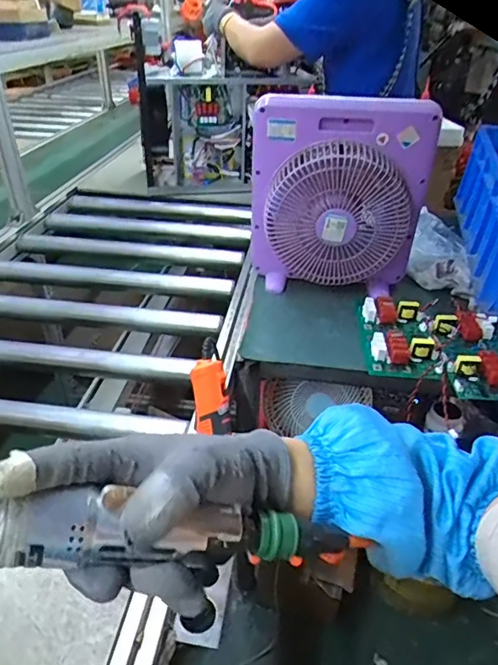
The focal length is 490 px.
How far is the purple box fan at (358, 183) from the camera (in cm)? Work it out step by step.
Edge pixels: (373, 98), (373, 297)
Actual span ~ 35.7 cm
Span in pixels = 297 - 98 = 199 px
Depth = focal length * actual span / span in pixels = 490 * 35.7 / 199 = 87.9 cm
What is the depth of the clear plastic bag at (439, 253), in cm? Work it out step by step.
Edge pixels: (425, 206), (425, 289)
Actual span ~ 18.0 cm
Span in pixels = 289 - 206 = 83 px
Depth = focal length * actual span / span in pixels = 490 * 18.0 / 83 = 106.3 cm
